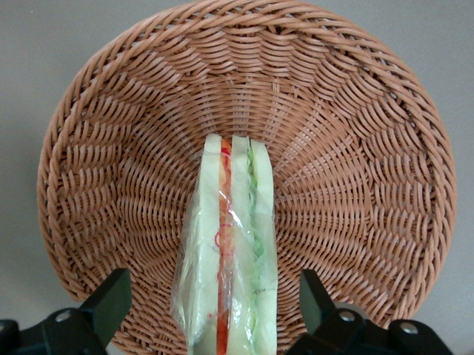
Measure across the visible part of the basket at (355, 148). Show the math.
Physical size ≈ 28.1 cm
Opposite edges: (38, 177), (455, 177)
Apparent size = 455 - 38 = 417 px
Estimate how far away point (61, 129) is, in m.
0.193
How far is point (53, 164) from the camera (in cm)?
19.6
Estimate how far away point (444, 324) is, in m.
0.270
